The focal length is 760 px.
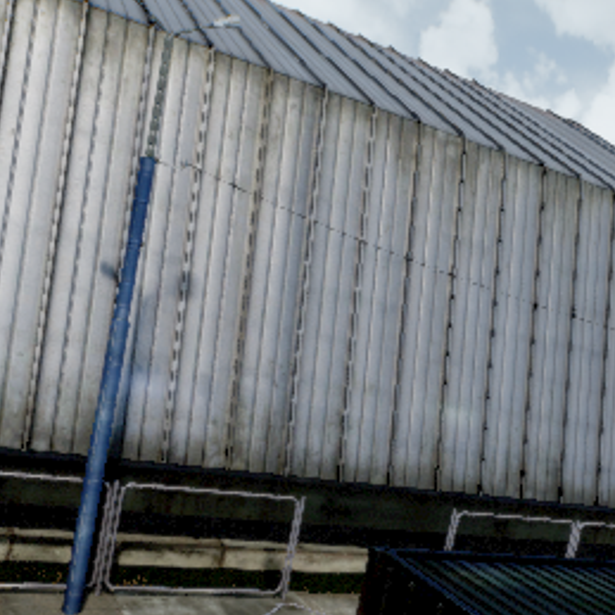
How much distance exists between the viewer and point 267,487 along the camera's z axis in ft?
57.2

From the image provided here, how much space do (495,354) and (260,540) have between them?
8.40 m

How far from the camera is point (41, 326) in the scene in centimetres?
1574

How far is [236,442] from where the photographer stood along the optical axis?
56.5 feet

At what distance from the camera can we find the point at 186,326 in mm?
17199

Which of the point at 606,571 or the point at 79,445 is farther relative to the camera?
the point at 79,445

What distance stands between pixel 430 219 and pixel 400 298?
2400mm

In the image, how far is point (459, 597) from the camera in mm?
8553

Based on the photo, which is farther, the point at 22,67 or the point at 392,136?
the point at 392,136

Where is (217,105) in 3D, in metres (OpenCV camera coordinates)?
(-2.07, -4.57, 18.42)

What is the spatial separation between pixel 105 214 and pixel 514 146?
1300cm

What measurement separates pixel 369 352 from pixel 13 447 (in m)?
8.63

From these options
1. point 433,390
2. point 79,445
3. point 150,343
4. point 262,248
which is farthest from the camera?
point 433,390

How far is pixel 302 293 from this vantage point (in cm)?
1855

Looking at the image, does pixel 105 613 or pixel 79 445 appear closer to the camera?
pixel 105 613

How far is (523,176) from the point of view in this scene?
876 inches

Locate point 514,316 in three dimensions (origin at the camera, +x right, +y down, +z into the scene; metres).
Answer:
(5.82, 0.34, 21.35)

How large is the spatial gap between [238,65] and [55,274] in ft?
22.0

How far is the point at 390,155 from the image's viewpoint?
20341mm

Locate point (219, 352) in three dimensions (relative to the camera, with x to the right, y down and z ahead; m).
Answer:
(-1.99, 1.10, 17.42)

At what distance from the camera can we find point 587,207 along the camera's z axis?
23206 mm

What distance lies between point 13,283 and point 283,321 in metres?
6.02

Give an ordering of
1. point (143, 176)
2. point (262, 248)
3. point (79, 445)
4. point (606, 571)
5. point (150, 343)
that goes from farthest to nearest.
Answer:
point (262, 248), point (150, 343), point (79, 445), point (143, 176), point (606, 571)
